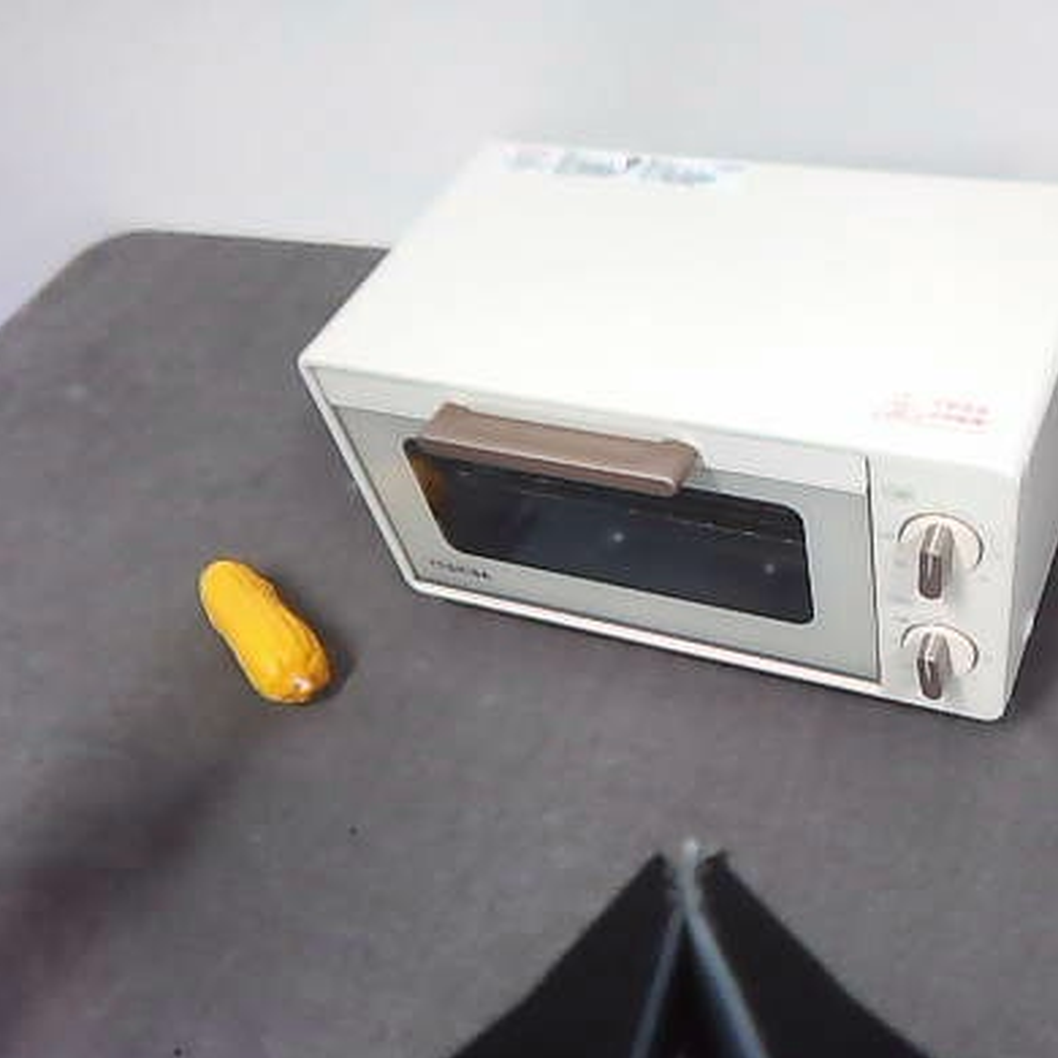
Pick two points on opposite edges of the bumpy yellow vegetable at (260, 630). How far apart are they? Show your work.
Physical span ~ 4.0 cm
Opposite edges: (232, 649), (291, 611)
Span in pixels = sqrt((291 - 232)**2 + (649 - 611)**2) = 70 px
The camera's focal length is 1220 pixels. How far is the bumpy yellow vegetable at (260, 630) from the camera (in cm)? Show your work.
Distance from the camera = focal length * physical span / span in pixels = 1220 * 4.0 / 70 = 69.7 cm
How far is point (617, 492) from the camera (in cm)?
59.7
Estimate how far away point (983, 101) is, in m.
0.776
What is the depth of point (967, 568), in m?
0.541
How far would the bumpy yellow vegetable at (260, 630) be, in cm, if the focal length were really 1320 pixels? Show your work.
Distance from the camera = focal length * physical span / span in pixels = 1320 * 4.0 / 70 = 75.4 cm
